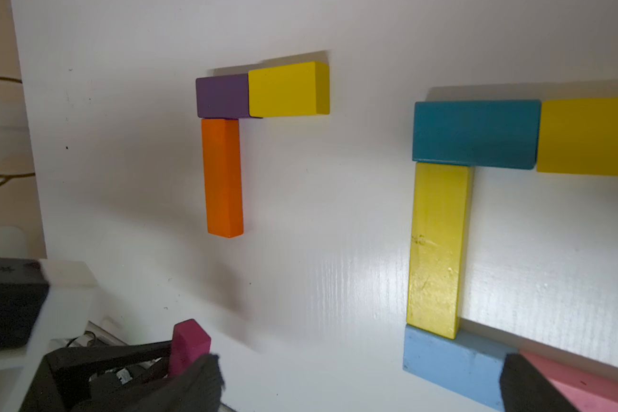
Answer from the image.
How far must the arm move sideways so the gripper is aligned with the pink block seen at 192,340? -> left by 127 mm
Figure out the distance from the fingertips to the yellow bar seen at 442,182. -> ~104 mm
How far ahead of your fingertips is the teal block seen at 471,132, counting only the way the gripper faces? -> ~91 mm
Still short of the purple block seen at 220,91 after the jaws advance 300 mm straight ahead? -> no
How far above or below the gripper's pointing line is the purple block seen at 220,91 in the wrist camera image? -> up by 46 mm
